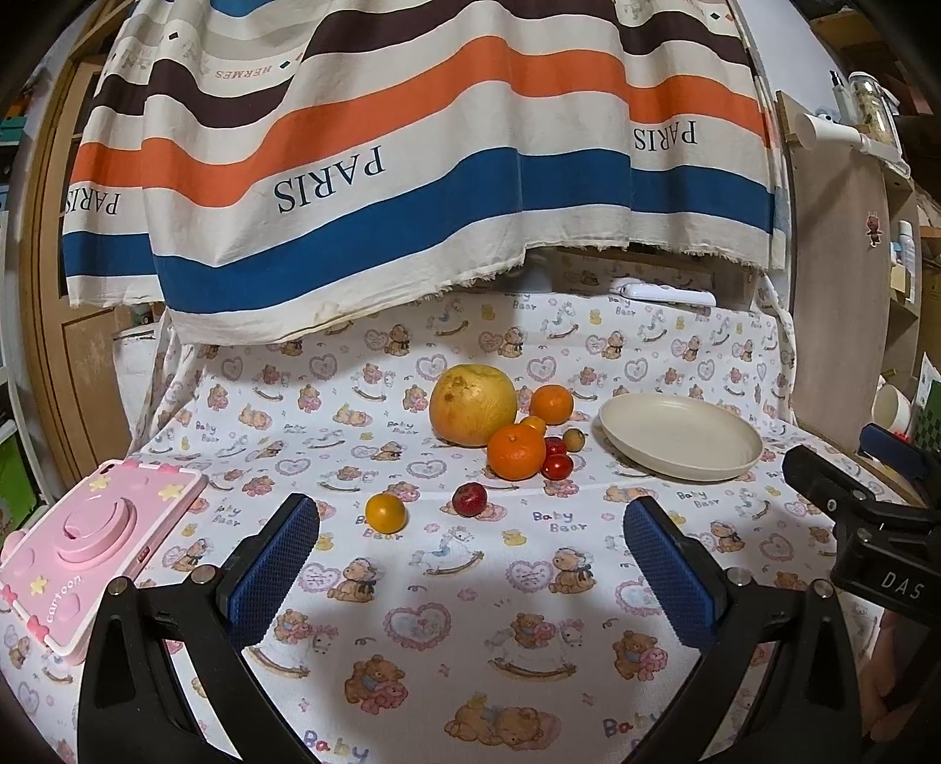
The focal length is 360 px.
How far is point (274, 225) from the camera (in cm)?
30.9
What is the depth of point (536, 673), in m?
0.135
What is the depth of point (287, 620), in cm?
15.6
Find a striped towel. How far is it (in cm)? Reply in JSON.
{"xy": [282, 168], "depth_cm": 28.2}
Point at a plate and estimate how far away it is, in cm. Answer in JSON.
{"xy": [687, 439], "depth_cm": 35.4}
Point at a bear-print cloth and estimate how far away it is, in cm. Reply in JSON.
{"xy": [511, 630], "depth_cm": 16.3}
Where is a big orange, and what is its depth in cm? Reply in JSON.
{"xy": [517, 446], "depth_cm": 29.5}
